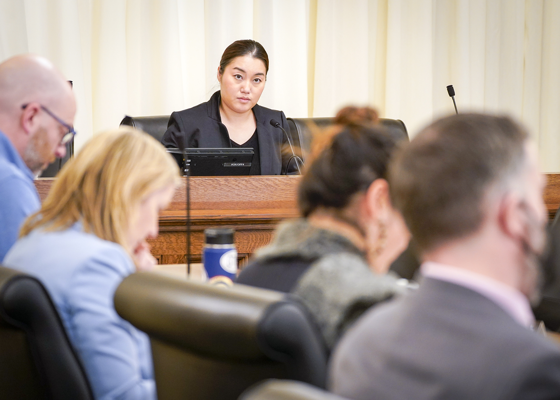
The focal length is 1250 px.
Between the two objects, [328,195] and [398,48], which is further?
[398,48]

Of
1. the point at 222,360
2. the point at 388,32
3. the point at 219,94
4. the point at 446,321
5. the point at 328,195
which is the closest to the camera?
the point at 446,321

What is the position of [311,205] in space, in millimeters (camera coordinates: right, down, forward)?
(52, 9, 2088)

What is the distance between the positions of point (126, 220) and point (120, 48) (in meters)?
6.41

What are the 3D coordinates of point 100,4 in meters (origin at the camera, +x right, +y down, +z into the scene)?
(-1.23, -1.34, 8.64)

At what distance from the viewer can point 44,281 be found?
2.14 meters

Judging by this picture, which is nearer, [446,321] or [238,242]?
[446,321]

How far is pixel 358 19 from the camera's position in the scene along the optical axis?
9.43m

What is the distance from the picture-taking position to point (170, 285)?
1569 mm

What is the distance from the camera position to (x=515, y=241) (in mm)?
1345

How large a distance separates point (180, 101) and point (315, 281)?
731cm

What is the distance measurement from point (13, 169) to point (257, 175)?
4.11m

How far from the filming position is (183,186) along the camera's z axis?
5.07 m

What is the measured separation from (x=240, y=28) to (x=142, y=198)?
6.58 metres

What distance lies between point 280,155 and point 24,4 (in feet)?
6.74

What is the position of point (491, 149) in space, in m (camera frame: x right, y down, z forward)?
(0.23, -0.05, 1.34)

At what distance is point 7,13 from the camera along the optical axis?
837cm

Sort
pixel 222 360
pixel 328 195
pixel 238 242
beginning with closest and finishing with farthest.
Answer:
pixel 222 360, pixel 328 195, pixel 238 242

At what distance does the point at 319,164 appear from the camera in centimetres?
208

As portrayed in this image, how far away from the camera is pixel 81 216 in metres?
2.45

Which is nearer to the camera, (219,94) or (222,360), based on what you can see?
(222,360)

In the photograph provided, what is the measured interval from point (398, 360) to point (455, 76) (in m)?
8.69

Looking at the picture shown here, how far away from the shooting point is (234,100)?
757cm
